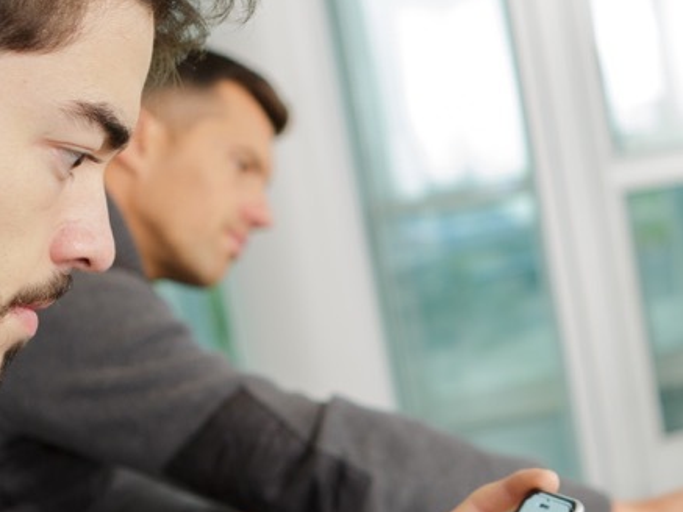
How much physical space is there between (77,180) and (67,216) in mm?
19

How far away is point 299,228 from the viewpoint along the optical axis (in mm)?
2995

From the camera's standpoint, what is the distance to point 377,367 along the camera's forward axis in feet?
10.1

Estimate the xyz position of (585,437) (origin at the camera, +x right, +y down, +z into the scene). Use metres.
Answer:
(0.54, 0.41, 3.38)

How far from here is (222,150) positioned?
1.66 meters

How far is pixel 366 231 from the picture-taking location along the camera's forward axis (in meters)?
3.48

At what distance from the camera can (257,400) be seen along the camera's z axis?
4.17 ft

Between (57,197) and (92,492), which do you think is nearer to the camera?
(57,197)

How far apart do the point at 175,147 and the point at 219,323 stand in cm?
191

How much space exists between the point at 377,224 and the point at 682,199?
702mm

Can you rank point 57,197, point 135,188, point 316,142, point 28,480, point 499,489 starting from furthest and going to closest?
point 316,142 → point 135,188 → point 28,480 → point 499,489 → point 57,197

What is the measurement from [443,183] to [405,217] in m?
0.11

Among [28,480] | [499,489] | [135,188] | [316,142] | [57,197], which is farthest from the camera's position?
[316,142]

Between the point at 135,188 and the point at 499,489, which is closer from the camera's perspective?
the point at 499,489

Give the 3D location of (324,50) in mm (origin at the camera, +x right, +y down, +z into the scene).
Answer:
(-31, -401, 3031)

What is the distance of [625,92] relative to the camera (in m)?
3.41

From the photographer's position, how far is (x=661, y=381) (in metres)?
3.47

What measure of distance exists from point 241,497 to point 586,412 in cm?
220

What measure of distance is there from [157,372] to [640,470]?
2335 millimetres

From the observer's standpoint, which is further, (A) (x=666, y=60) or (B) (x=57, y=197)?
(A) (x=666, y=60)

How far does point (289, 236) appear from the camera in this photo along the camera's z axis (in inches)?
118

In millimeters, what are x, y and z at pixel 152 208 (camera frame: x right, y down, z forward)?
(-197, -50, 1663)

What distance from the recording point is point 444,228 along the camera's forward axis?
3.41m
